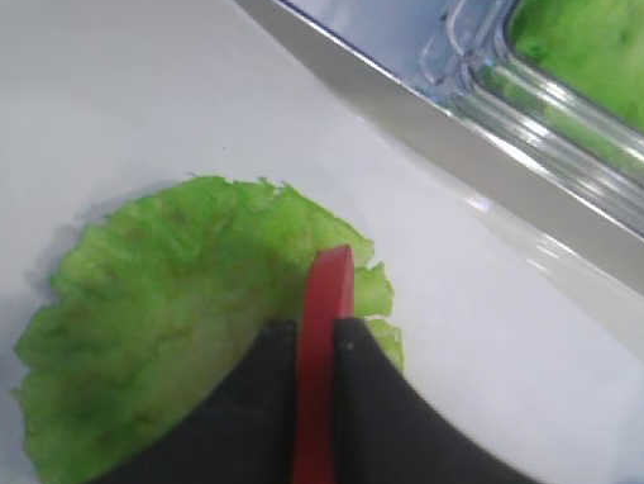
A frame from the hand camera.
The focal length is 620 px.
How far does the point at (x=75, y=162) lie from the point of view of this shot? Reply in plain English. -> The scene depth at the point at (x=75, y=162) is 21 cm.
Work out how far the point at (x=195, y=389) is from the camera's viewpoint. Reply in plain English. -> The point at (x=195, y=389) is at a depth of 19 cm.
distance camera the point at (x=256, y=395)
Reply in plain English. -> Seen from the camera, the point at (x=256, y=395) lies at a depth of 9 cm.
Of the two, the point at (x=634, y=477) and the point at (x=642, y=147), which one is farther back? Reply in plain English. -> Depth comparison of the point at (x=634, y=477) and the point at (x=642, y=147): the farther is the point at (x=634, y=477).
distance the point at (x=634, y=477) and the point at (x=75, y=162)
Reply in plain English. -> Measured point to point, the point at (x=634, y=477) and the point at (x=75, y=162) are 23 cm apart.
